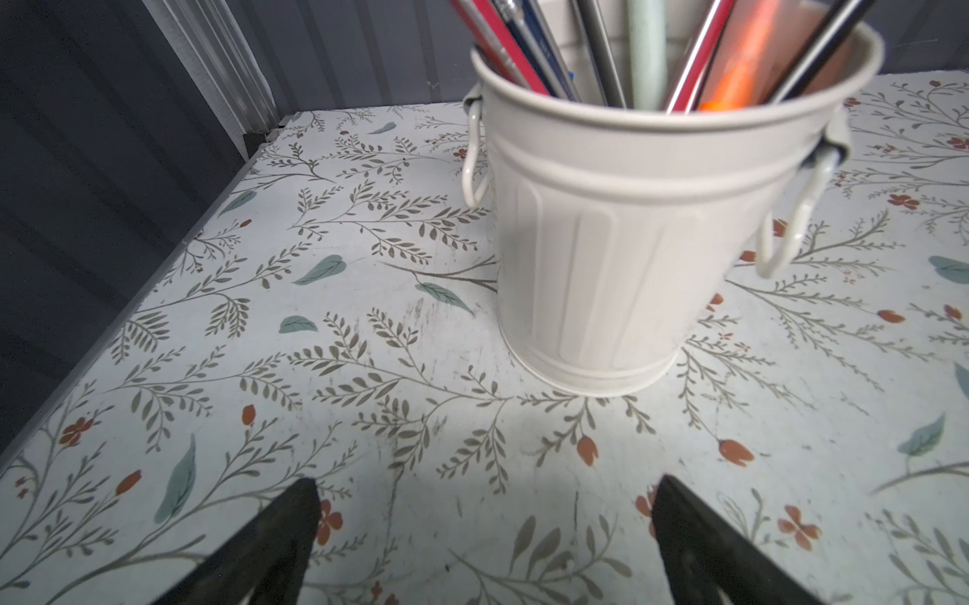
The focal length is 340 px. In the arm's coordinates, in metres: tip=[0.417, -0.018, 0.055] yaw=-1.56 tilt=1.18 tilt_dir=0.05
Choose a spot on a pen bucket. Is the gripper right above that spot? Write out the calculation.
Pen bucket: at (634, 198)
Going straight down, the gripper lands at: (494, 523)
Error right in the picture ≈ 0.039 m
Error up in the picture ≈ 0.044 m
Picture right, in the arm's axes = (cos(yaw), sin(yaw)) = (cos(-1.56), sin(-1.56)) = (0.011, -1.000)
Picture up, in the arm's axes = (-sin(yaw), cos(yaw)) = (1.000, 0.011)
Move = error right × picture right + error up × picture up = 0.039 × (0.011, -1.000) + 0.044 × (1.000, 0.011) = (0.044, -0.039) m
New position = tip + move = (0.417, -0.018) + (0.044, -0.039) = (0.461, -0.057) m
Length of the move = √(0.044² + (-0.039)²) = 0.059 m
Lined up (within 0.02 m)? 0.059 ≥ 0.02, so no
